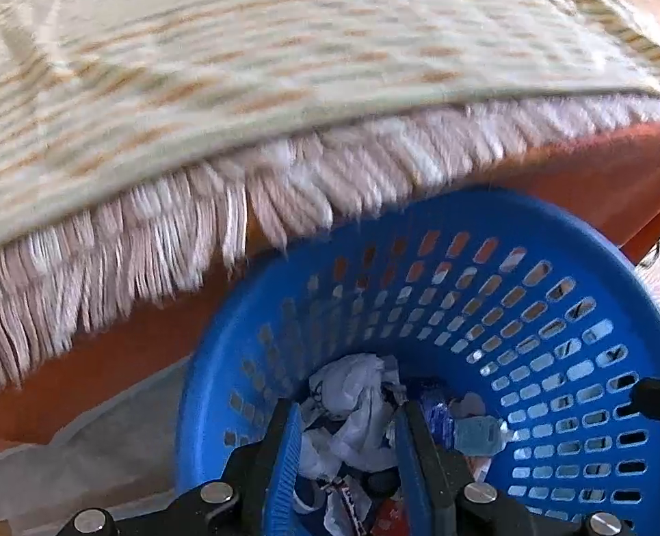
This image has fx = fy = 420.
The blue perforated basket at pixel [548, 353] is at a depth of 26 centimetres.
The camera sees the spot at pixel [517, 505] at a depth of 6 centimetres.
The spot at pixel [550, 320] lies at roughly 25 centimetres from the camera.
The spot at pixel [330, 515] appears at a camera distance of 31 centimetres.
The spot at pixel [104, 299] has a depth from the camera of 11 centimetres.
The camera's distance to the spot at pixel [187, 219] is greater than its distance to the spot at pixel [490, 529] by 6 centimetres.
